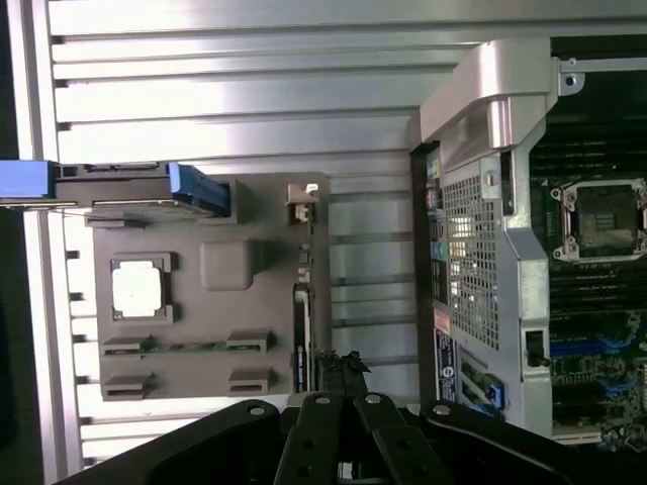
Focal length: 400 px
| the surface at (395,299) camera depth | 38 centimeters. |
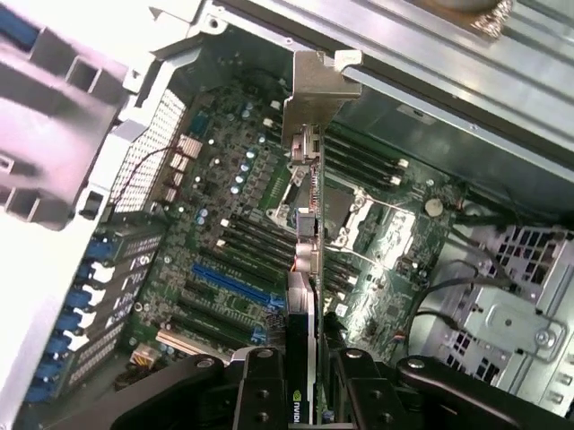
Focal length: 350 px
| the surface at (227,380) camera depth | 10 centimeters. |
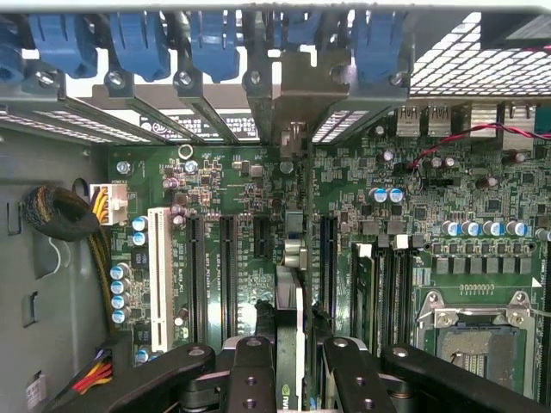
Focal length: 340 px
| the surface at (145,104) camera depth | 11 centimeters. |
